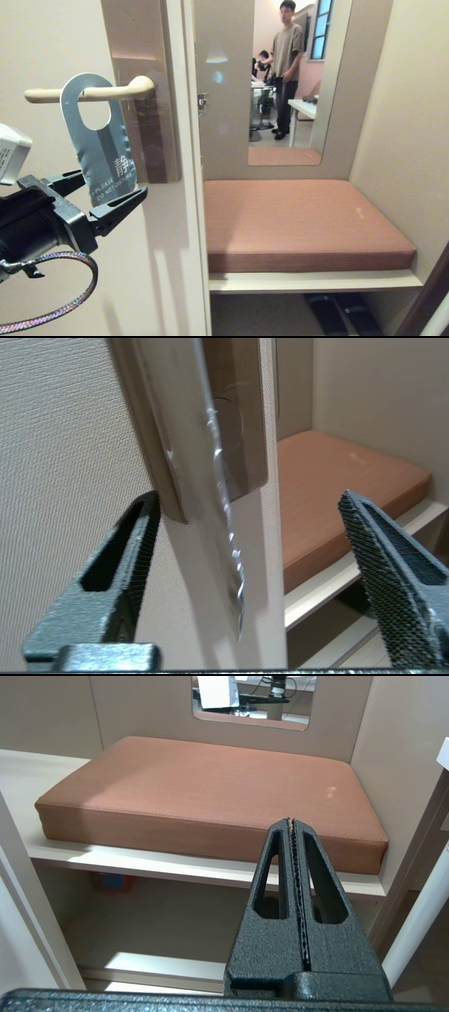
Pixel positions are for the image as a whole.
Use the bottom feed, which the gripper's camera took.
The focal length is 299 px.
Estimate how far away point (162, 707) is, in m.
0.834
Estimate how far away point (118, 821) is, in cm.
55.6
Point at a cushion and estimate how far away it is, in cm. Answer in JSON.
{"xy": [213, 793], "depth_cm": 62.2}
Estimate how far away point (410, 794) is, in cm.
50.2
